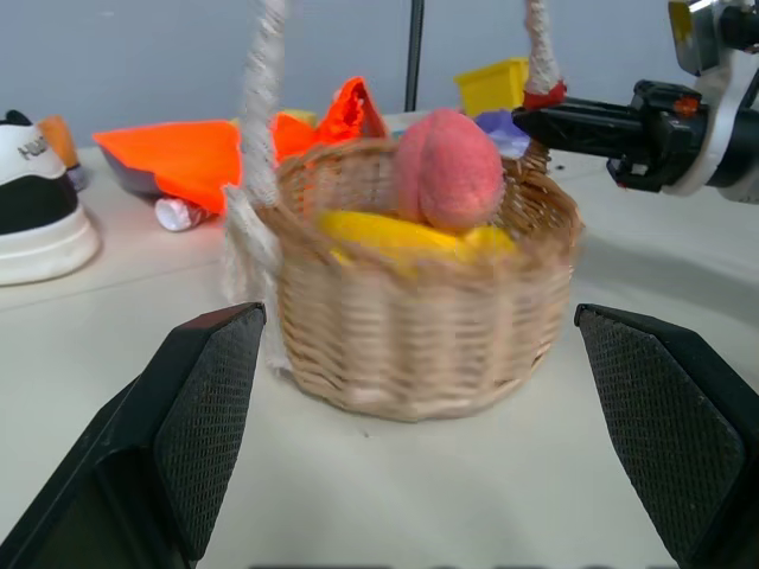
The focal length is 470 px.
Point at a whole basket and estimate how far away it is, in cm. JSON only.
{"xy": [388, 340], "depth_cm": 22.7}
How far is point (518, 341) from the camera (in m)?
0.252
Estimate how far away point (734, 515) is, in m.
0.060
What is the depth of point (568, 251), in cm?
24.3
